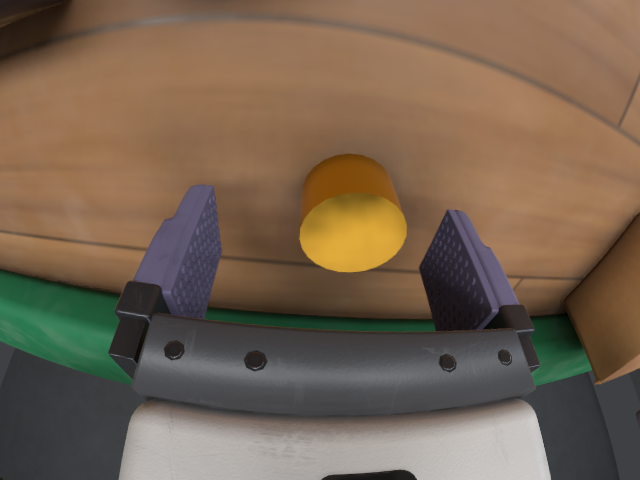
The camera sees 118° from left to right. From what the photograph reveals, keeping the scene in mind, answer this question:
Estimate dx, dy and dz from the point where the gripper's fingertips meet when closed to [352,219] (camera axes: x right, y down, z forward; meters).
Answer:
(0.008, -0.004, -0.013)

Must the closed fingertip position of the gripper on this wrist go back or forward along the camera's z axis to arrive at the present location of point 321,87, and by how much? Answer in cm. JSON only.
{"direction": "back", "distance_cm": 2.1}

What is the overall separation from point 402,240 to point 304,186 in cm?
4.9

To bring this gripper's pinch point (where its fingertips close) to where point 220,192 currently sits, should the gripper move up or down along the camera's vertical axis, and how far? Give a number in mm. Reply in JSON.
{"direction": "up", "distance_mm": 19}

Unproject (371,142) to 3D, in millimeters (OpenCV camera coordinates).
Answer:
(22, -42, 128)

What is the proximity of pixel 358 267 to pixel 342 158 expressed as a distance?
4.9cm

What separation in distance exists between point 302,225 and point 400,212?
3.8cm

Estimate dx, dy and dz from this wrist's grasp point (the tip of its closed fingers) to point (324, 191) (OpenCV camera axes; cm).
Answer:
(-0.2, -1.4, -1.5)

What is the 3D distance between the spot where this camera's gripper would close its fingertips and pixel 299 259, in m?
0.051

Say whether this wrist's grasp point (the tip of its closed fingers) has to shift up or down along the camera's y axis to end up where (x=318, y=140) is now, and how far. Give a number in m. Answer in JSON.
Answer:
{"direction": "up", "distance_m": 0.038}

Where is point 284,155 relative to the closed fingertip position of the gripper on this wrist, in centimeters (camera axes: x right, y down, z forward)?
(-2.0, -3.3, 0.0)

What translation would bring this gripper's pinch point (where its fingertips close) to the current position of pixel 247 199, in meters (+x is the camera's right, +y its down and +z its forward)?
(-0.039, -0.016, 0.016)

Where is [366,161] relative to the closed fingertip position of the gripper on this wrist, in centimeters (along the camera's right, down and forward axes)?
(1.6, -3.0, -0.3)

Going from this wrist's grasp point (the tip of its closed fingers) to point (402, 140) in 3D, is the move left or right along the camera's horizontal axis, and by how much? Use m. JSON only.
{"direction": "right", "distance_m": 0.032}

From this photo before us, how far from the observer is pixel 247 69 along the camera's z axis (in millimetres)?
104

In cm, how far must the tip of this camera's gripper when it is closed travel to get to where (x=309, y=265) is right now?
5.5

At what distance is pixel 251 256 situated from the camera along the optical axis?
6.90 inches

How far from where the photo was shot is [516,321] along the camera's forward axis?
0.080 metres

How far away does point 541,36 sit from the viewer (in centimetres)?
8.7

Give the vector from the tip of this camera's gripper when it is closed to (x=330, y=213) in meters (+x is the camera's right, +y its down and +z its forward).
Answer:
(0.000, -0.006, -0.015)
